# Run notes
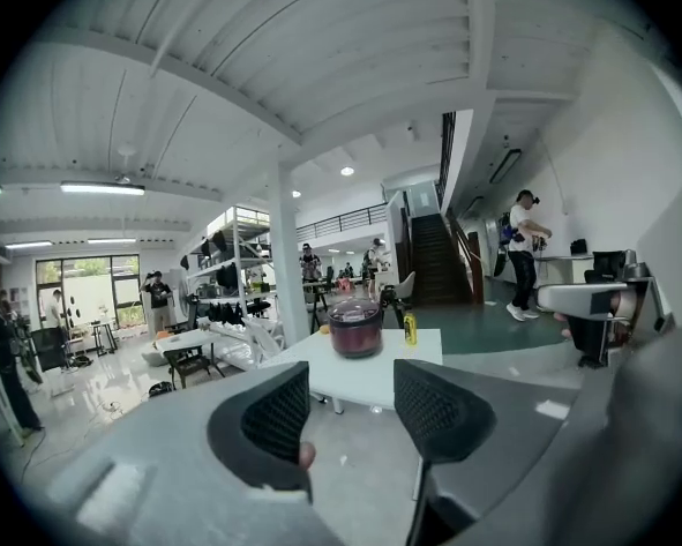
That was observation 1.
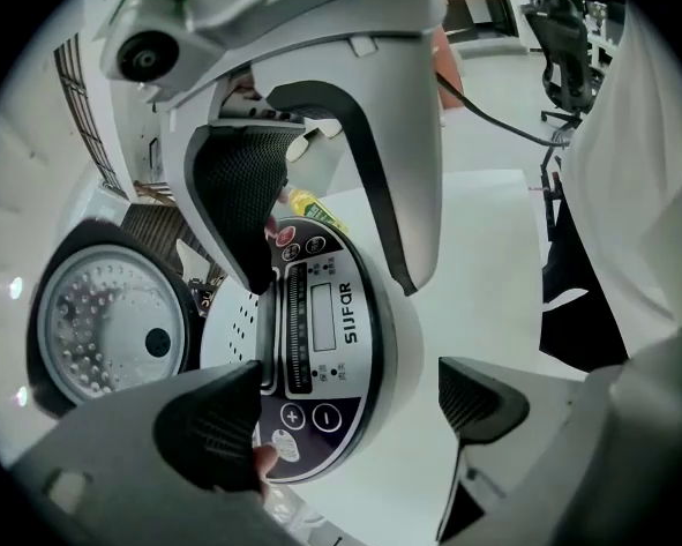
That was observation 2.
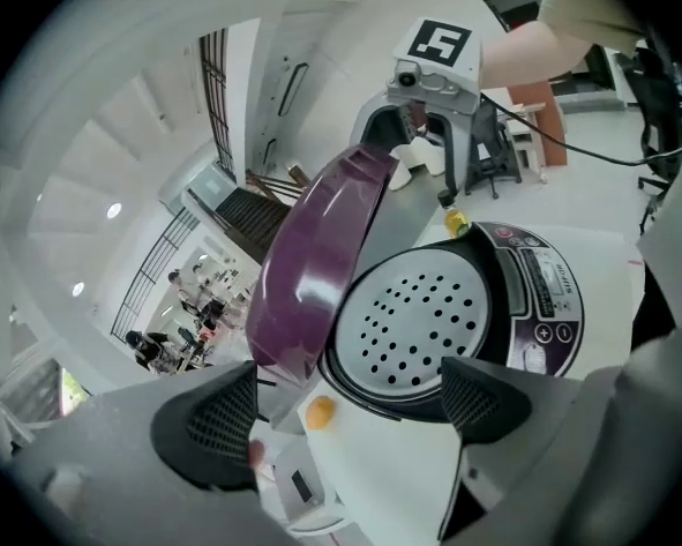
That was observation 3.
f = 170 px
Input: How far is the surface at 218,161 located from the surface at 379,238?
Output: ~18.5 ft
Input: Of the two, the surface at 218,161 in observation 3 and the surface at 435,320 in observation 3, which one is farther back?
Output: The surface at 218,161 in observation 3 is the more distant one.
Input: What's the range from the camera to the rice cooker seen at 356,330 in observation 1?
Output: About 2.2 ft.
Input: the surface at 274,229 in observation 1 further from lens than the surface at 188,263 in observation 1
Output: Nope
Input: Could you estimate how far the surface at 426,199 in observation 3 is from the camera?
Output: That's 5.8 ft.
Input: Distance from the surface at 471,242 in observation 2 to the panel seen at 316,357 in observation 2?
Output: They're about 0.9 ft apart.
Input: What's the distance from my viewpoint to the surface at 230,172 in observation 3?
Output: That's 14.5 ft.
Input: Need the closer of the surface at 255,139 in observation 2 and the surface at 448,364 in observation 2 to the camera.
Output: The closer one is the surface at 448,364 in observation 2.
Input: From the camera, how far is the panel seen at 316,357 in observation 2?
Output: The camera is 0.3 ft from the panel seen at 316,357 in observation 2.
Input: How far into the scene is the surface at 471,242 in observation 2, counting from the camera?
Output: Looks like 0.8 ft.
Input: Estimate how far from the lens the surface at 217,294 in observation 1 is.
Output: About 6.9 ft.
